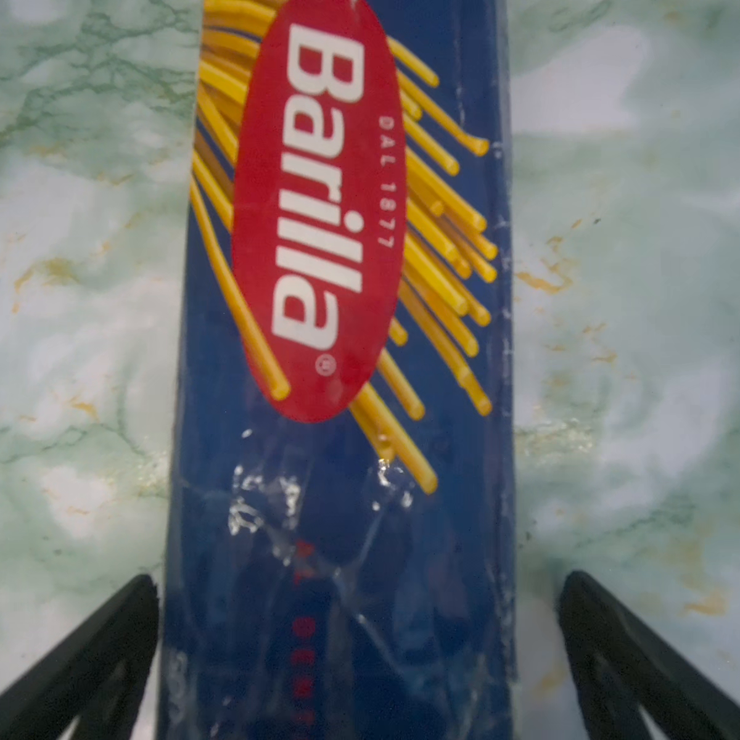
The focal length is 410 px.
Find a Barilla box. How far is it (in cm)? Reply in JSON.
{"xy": [339, 568], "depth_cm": 6.6}
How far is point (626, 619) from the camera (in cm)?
7.5
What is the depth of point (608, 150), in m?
0.113
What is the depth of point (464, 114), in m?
0.084
